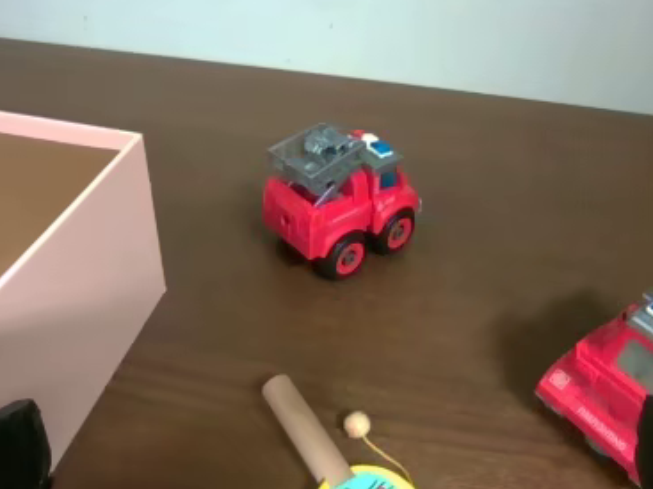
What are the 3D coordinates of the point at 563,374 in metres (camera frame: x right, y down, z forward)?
(0.111, 0.061, 0.273)

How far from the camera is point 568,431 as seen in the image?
0.944 ft

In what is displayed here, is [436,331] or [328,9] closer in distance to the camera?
[436,331]

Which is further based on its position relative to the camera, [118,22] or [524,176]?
[118,22]

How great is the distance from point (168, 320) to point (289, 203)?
95 mm

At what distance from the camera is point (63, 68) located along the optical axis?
22.74 inches

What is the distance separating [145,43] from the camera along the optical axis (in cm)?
61.8

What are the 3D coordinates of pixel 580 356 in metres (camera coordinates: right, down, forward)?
(0.114, 0.050, 0.260)

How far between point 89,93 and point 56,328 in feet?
1.220

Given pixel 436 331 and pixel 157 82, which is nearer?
pixel 436 331

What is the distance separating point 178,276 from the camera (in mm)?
355

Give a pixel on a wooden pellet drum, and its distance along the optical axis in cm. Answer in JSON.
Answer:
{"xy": [342, 480], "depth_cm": 24.8}

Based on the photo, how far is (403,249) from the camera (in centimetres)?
38.8

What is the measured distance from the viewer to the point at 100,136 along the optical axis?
0.279 m

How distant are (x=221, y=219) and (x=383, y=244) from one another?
11.5 centimetres

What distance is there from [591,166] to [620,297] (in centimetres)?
17.0

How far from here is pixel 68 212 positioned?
227 millimetres

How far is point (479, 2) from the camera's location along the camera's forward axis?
545mm
